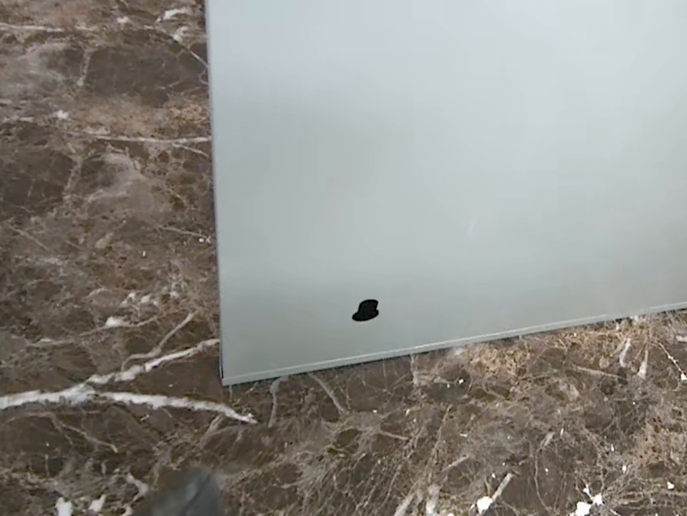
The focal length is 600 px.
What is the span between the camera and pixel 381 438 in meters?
0.391

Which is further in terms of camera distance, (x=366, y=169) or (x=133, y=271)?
(x=133, y=271)

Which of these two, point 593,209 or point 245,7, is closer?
point 245,7

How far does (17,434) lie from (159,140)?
0.639ft

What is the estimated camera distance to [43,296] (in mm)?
422

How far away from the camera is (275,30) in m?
0.194

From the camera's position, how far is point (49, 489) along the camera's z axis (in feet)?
1.218

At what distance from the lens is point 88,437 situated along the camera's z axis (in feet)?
1.260

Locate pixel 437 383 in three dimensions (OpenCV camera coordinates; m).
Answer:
(0.065, 0.075, 0.409)

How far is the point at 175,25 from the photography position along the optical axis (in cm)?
55.3

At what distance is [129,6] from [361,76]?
16.29 inches

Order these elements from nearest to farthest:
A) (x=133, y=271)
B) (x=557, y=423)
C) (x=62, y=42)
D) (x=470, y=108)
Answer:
(x=470, y=108) → (x=557, y=423) → (x=133, y=271) → (x=62, y=42)

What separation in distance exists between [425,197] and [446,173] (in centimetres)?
1.7

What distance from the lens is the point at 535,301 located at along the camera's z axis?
0.387m

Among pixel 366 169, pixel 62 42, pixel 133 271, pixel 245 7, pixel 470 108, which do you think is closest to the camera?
pixel 245 7

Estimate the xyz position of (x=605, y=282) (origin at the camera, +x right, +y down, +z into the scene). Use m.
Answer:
(0.175, 0.017, 0.384)

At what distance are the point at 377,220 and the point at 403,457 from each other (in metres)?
0.162

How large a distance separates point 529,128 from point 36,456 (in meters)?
0.294

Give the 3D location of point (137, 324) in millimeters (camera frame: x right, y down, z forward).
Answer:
(-112, 32, 417)

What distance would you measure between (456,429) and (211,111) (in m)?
0.256

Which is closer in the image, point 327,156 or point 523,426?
point 327,156

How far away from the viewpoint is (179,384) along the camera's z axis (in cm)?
40.0

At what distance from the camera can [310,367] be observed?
403mm
